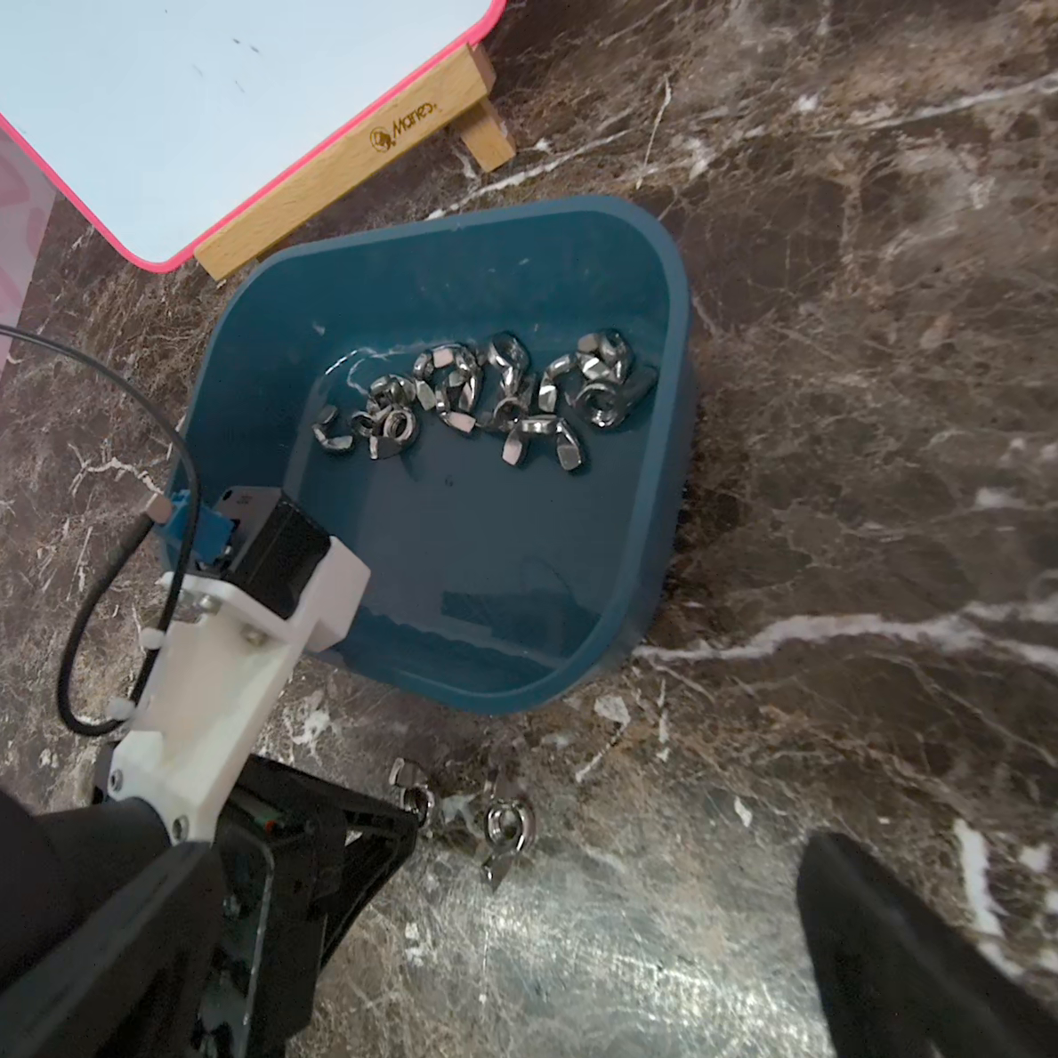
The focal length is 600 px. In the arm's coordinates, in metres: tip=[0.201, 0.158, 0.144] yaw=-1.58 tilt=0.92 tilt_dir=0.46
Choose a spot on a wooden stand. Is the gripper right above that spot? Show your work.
Wooden stand: pixel (443, 101)
Spot straight below the gripper: (702, 812)
Error right in the picture ≈ -0.073 m
Error up in the picture ≈ 0.282 m
Picture right, in the arm's axes = (cos(yaw), sin(yaw)) = (cos(-1.58), sin(-1.58)) = (-0.009, -1.000)
Picture up, in the arm's axes = (-sin(yaw), cos(yaw)) = (1.000, -0.009)
Move = error right × picture right + error up × picture up = -0.073 × (-0.009, -1.000) + 0.282 × (1.000, -0.009) = (0.283, 0.070) m
Target = tip + move = (0.201, 0.158) + (0.283, 0.070) = (0.484, 0.228) m
Length of the move = √(0.283² + 0.070²) = 0.292 m
Lined up (within 0.02 m)? 0.292 ≥ 0.02, so no
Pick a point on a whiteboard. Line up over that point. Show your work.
Whiteboard: pixel (170, 105)
Spot straight below the gripper: (702, 812)
Error right in the picture ≈ -0.209 m
Error up in the picture ≈ 0.312 m
Picture right, in the arm's axes = (cos(yaw), sin(yaw)) = (cos(-1.58), sin(-1.58)) = (-0.009, -1.000)
Picture up, in the arm's axes = (-sin(yaw), cos(yaw)) = (1.000, -0.009)
Move = error right × picture right + error up × picture up = -0.209 × (-0.009, -1.000) + 0.312 × (1.000, -0.009) = (0.314, 0.206) m
Target = tip + move = (0.201, 0.158) + (0.314, 0.206) = (0.515, 0.364) m
Length of the move = √(0.314² + 0.206²) = 0.376 m
Lined up already (within 0.02 m)? 0.376 ≥ 0.02, so no
